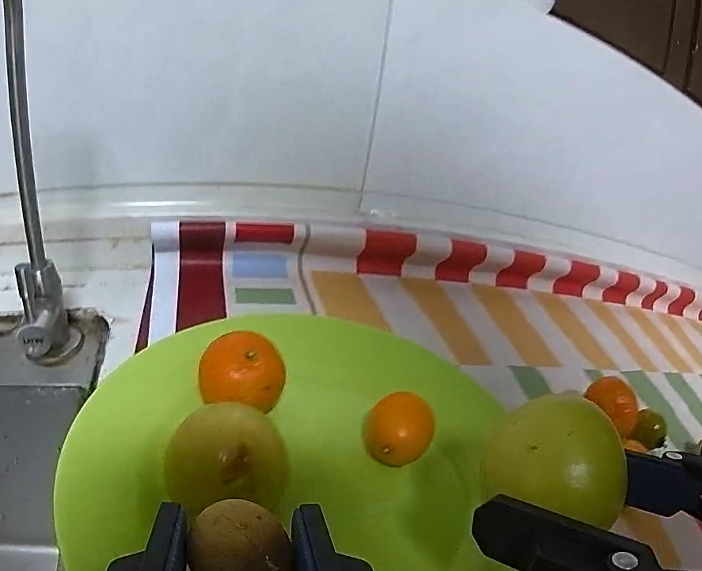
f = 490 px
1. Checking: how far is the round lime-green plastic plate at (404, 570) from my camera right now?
17cm
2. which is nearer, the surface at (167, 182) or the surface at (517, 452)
the surface at (517, 452)
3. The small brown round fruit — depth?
9cm
